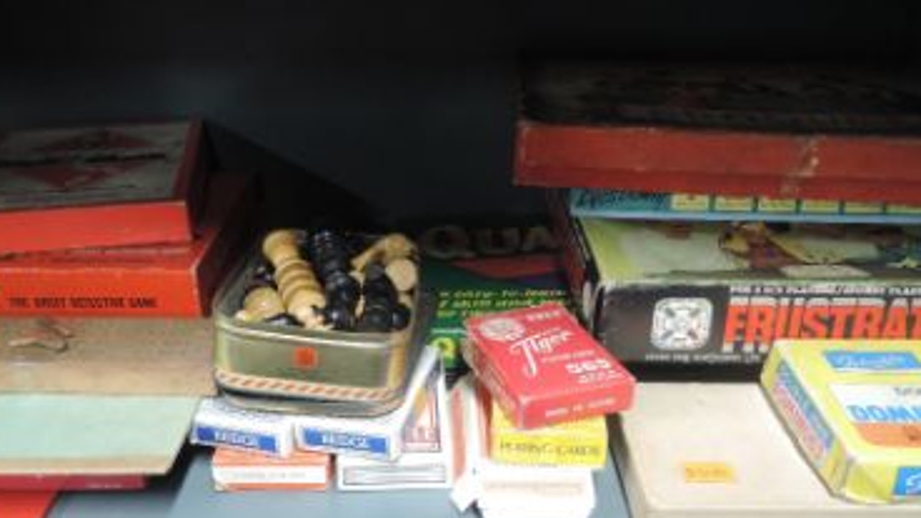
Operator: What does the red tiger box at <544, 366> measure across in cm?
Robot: 7 cm
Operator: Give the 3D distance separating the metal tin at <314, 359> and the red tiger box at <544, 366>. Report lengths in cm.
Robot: 13 cm
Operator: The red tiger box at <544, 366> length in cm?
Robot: 10 cm
